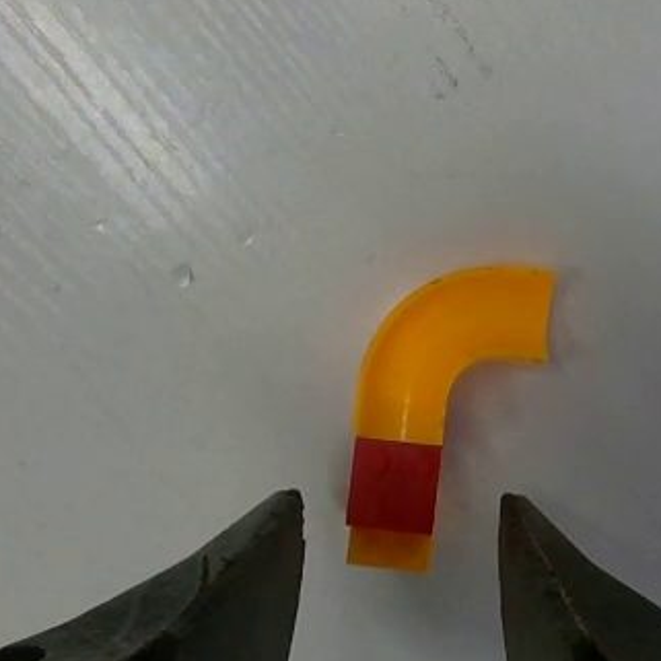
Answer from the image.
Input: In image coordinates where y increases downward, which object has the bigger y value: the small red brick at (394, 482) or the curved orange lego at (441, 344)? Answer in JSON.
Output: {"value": "the small red brick"}
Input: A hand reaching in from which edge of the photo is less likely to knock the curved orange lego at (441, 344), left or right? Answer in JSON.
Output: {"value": "left"}
